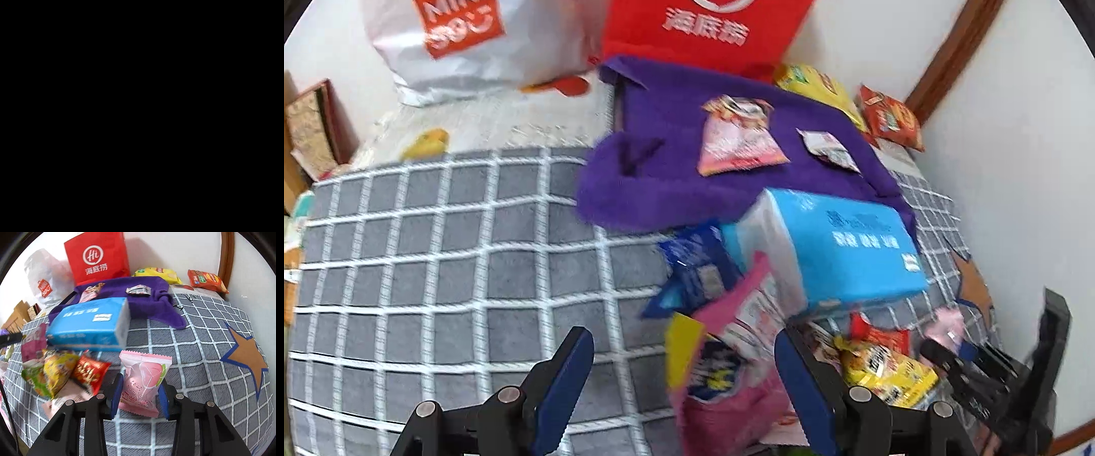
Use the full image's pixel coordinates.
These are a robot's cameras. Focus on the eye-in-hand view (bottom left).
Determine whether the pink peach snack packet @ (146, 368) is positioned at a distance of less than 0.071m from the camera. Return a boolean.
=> False
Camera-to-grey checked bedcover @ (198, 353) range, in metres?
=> Around 0.155m
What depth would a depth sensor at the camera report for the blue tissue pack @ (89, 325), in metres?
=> Around 0.133m
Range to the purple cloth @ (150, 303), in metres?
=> Around 0.186m
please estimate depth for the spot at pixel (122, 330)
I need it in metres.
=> Around 0.155m
